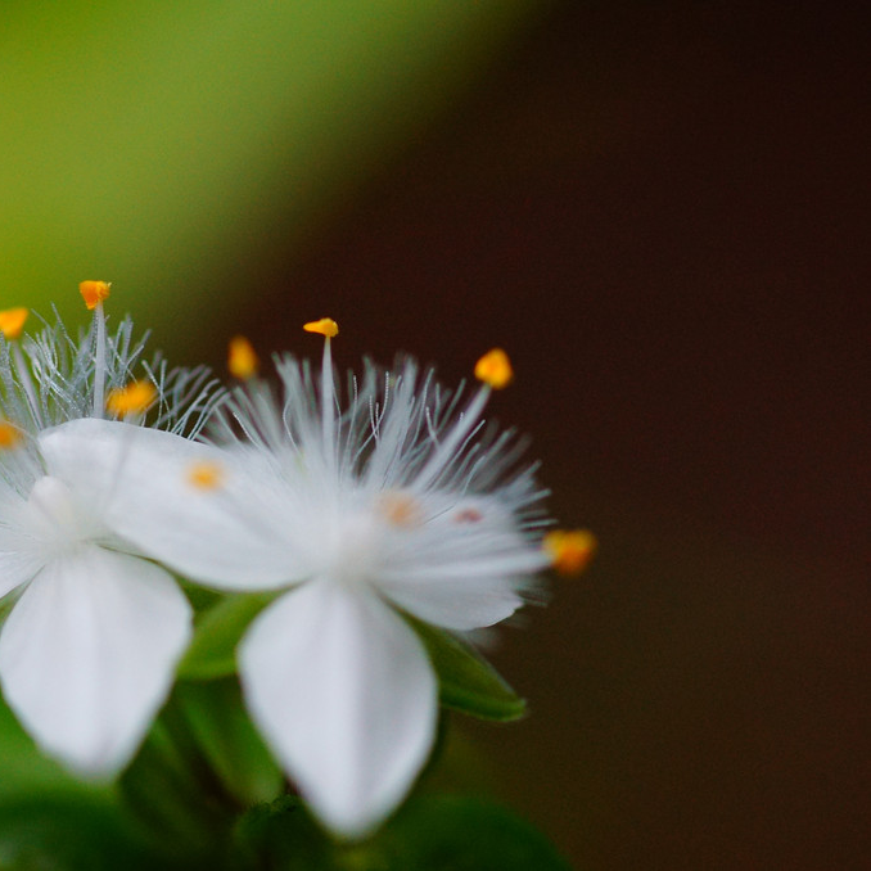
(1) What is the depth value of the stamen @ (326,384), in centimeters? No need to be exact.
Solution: 6cm from the camera.
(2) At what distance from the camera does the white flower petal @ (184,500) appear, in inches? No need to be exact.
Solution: I'd estimate 2in.
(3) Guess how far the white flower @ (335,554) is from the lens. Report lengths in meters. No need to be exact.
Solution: It's roughly 0.05m from the lens.
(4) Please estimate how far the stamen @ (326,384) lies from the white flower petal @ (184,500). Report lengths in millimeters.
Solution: That's roughly 7mm.
